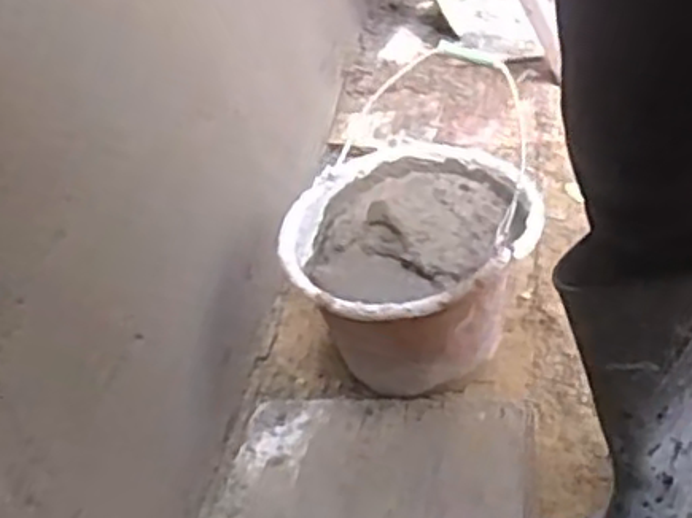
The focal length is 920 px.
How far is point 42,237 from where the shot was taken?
785mm

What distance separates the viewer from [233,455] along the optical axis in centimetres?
109.9

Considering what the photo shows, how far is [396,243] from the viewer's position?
3.483 ft

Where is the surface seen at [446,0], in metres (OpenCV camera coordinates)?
(0.202, -0.522, 1.849)

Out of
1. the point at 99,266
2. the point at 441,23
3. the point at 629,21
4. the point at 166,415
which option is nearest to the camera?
the point at 629,21

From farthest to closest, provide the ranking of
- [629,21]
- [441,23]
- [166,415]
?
[441,23] → [166,415] → [629,21]

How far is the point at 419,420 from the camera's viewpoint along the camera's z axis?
110.1cm

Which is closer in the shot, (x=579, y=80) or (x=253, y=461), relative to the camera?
(x=579, y=80)

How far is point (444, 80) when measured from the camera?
166.0 centimetres

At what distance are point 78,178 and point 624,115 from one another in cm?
46.9

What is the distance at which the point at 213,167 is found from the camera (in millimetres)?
1137

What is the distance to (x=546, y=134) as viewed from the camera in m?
1.499

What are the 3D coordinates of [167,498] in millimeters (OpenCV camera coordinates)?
(-163, 233, 995)

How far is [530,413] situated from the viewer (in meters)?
1.078

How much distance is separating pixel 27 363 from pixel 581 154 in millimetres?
440

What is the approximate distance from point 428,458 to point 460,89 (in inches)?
31.10

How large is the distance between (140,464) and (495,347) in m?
0.432

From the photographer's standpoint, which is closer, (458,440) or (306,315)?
(458,440)

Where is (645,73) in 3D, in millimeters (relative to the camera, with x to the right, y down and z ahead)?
(198, -124, 586)

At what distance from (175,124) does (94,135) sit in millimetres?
174

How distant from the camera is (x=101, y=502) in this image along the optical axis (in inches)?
34.31

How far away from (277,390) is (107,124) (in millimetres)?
407
